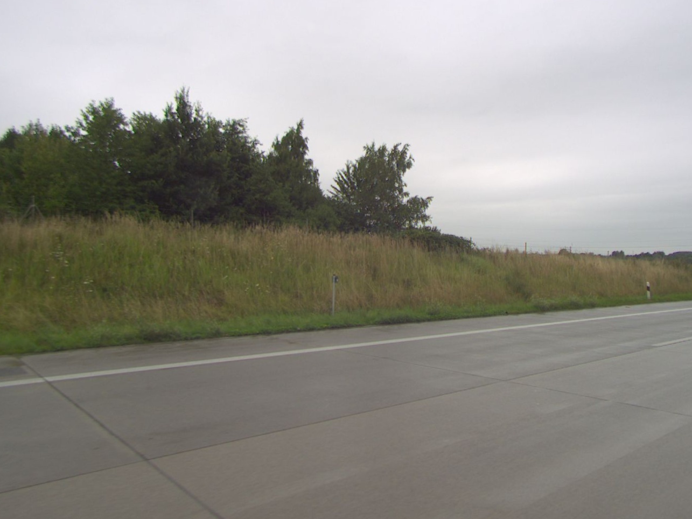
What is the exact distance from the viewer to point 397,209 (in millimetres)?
46739

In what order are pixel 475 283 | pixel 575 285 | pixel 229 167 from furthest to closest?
pixel 229 167 → pixel 575 285 → pixel 475 283

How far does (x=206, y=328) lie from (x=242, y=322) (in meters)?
1.01

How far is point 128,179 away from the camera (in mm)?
33583

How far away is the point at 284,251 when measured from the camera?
2112 cm

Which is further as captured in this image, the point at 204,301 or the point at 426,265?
the point at 426,265

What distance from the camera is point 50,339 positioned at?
33.2 feet

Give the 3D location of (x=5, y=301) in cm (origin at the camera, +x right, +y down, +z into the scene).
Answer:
(-834, 100, 1319)

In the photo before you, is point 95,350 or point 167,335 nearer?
point 95,350

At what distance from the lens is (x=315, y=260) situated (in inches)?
855

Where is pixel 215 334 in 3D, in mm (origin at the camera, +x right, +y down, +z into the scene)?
(-2914, 1603, 11960)

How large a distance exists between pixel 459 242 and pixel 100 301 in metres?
20.3

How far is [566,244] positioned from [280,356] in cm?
3175

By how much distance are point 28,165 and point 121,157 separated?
16.6ft

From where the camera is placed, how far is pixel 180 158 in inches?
1342

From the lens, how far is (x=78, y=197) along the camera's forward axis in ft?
105

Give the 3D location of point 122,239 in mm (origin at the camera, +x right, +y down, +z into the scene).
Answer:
(-7383, -638, 17777)

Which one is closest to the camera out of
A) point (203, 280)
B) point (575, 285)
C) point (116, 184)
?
point (203, 280)

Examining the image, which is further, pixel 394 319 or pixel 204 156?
pixel 204 156

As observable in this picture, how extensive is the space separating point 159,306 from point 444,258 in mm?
15983

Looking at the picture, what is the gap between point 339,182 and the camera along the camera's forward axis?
169 ft

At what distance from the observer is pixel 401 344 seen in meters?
10.8

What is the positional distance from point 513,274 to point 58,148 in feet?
95.2
